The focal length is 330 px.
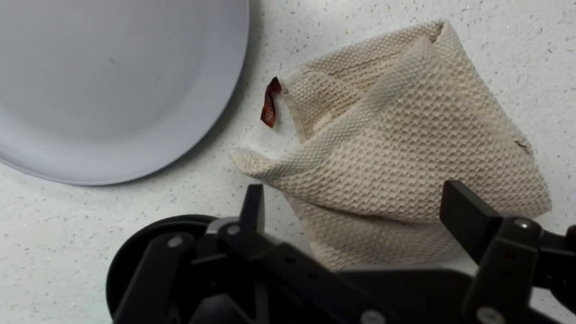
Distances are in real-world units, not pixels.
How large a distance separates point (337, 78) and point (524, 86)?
14.7cm

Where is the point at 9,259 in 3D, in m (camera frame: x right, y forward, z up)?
(-0.250, 0.299, -0.088)

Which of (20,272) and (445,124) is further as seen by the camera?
(20,272)

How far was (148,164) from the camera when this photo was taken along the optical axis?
0.879 ft

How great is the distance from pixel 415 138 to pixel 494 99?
0.09 m

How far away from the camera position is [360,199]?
0.21m

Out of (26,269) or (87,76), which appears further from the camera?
(26,269)

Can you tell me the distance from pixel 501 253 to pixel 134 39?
10.52 inches

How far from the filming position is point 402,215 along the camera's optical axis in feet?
0.70

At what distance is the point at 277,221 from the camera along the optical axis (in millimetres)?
286

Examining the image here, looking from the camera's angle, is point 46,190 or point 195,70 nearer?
point 195,70

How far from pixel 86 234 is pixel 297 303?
0.28m

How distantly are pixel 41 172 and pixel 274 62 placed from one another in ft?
0.69

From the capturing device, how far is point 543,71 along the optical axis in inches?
10.03

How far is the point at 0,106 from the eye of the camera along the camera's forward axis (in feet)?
0.86

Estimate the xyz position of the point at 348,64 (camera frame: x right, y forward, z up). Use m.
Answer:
(0.046, 0.250, 0.073)

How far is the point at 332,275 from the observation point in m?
0.09

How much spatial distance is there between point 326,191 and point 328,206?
2.0 centimetres

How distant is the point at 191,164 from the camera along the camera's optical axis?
276mm

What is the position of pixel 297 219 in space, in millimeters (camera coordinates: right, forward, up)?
(8, 285, -50)

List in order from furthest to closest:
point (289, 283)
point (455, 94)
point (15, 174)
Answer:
point (15, 174)
point (455, 94)
point (289, 283)

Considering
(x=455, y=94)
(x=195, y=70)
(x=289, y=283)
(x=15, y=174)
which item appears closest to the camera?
(x=289, y=283)

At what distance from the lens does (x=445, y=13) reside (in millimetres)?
247
